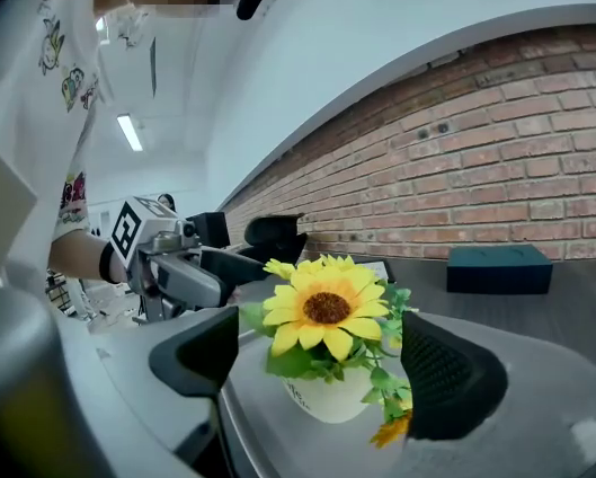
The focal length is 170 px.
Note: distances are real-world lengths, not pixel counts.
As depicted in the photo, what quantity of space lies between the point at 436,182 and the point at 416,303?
1.304 feet

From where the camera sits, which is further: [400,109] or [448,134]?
[400,109]

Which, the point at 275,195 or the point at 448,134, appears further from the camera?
the point at 275,195

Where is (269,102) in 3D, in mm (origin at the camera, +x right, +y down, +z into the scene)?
(-195, -847, 884)

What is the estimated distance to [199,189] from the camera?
344.8 centimetres

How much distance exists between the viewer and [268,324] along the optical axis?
0.103 meters

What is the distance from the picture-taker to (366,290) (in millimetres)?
124

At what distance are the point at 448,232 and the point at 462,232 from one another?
4.4 centimetres

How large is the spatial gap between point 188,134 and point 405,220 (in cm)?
387.9

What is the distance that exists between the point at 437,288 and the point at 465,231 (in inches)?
9.20

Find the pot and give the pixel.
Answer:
[327,399]

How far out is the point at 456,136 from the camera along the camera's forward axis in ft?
1.098

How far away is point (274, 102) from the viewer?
2.786 feet

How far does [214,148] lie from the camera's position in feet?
7.737

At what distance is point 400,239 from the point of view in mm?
582

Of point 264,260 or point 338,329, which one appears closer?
point 338,329

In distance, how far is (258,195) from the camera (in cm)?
159.8

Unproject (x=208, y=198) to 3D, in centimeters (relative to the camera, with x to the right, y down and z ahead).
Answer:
(-193.0, -84.1, 345.3)
